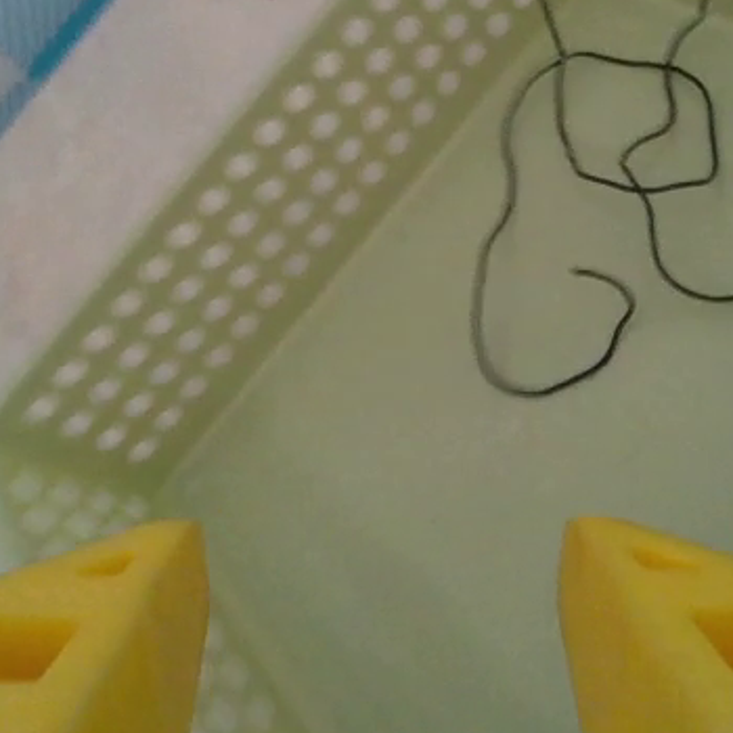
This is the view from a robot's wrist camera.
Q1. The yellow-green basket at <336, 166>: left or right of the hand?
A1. left

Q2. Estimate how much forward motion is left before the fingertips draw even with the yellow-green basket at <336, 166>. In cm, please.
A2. 21.5

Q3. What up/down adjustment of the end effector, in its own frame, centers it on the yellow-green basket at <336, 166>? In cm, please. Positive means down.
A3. 3.2

